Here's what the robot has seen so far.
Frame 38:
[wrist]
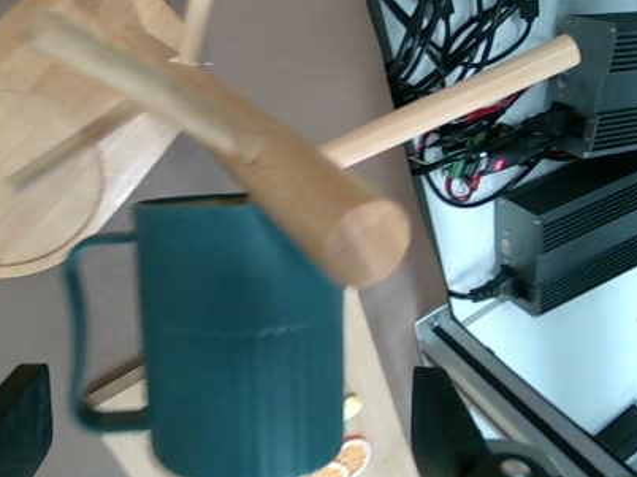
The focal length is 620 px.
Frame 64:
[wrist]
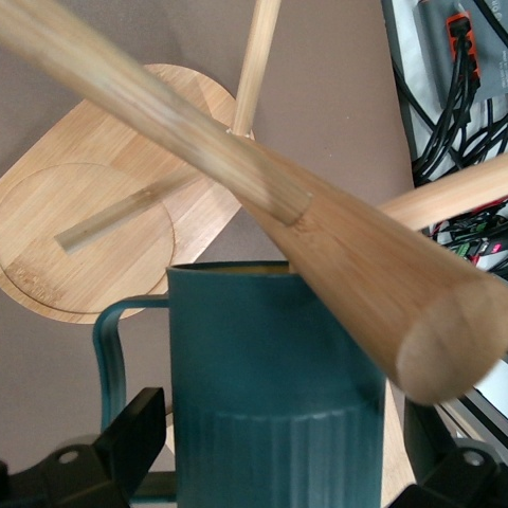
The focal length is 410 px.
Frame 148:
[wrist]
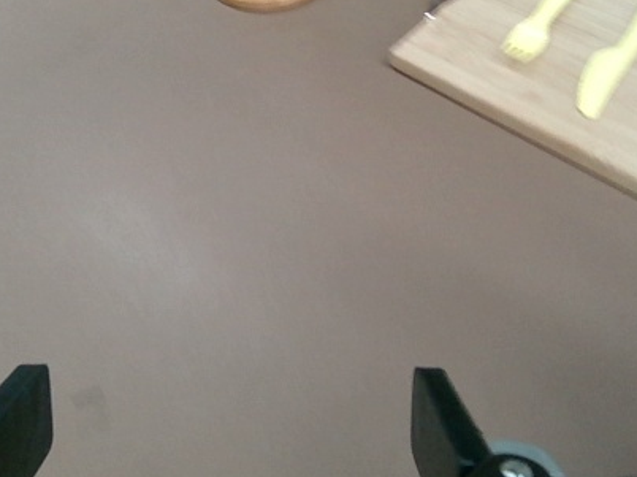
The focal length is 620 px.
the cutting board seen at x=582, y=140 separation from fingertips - 387 mm
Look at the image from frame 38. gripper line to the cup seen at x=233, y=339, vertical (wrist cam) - Up: 3 mm
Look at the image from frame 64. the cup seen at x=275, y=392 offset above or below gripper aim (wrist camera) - Up: 31 mm
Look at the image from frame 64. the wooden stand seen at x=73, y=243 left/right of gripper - Left
